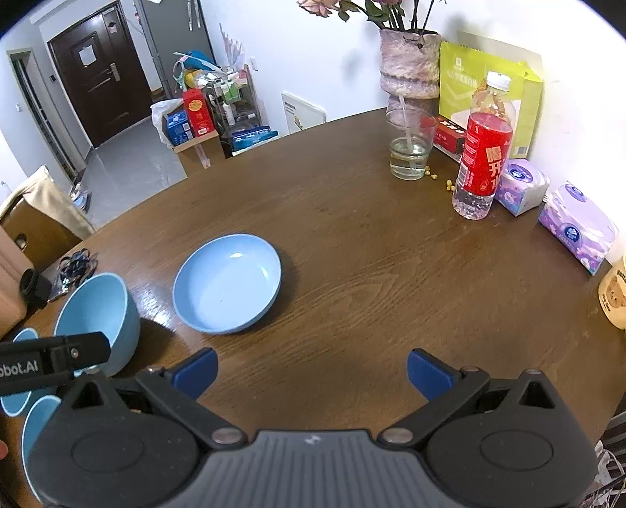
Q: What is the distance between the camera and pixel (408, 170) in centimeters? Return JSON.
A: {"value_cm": 44.2}
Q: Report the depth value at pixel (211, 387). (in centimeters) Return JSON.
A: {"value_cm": 29.6}
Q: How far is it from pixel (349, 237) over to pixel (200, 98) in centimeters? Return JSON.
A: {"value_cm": 162.2}
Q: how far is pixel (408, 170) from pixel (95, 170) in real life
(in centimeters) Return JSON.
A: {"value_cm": 387.8}
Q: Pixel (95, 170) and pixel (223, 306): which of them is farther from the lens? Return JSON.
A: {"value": "pixel (95, 170)"}
